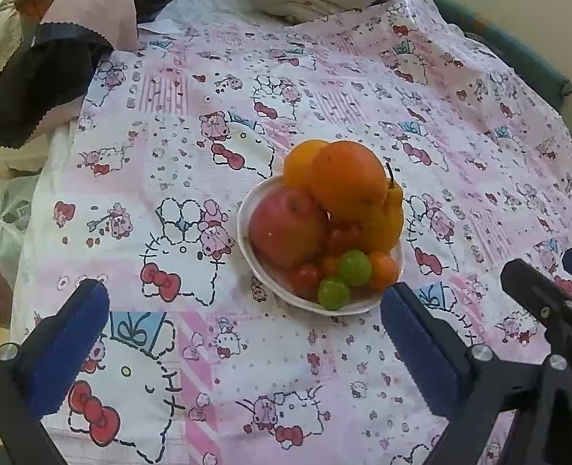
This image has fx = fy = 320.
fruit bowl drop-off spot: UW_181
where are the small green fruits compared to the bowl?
the small green fruits are in the bowl, along with other fruit.

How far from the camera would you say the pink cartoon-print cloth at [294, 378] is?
10.7 in

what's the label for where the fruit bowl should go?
the fruit bowl should go to UW_181.

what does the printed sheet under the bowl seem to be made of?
fabric

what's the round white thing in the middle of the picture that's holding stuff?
a white bowl

